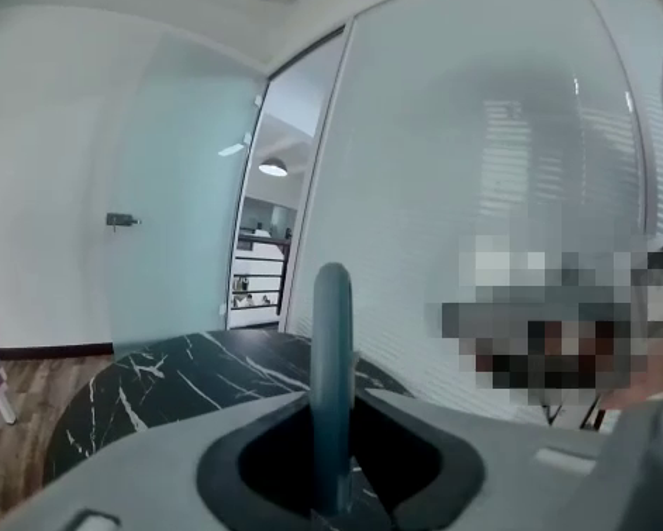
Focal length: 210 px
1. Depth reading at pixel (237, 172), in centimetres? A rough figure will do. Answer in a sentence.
The camera is 158 cm from pixel (237, 172).
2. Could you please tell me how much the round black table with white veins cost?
I'm afraid the photo can't show what the table cost.
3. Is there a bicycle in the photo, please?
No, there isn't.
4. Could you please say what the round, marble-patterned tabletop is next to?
A frosted glass wall.
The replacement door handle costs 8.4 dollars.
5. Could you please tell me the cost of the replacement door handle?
8.4 dollars.
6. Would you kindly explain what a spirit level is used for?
A spirit level is used to check whether a surface is perfectly horizontal or vertical.
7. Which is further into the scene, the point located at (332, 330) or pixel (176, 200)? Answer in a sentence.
I think pixel (176, 200).
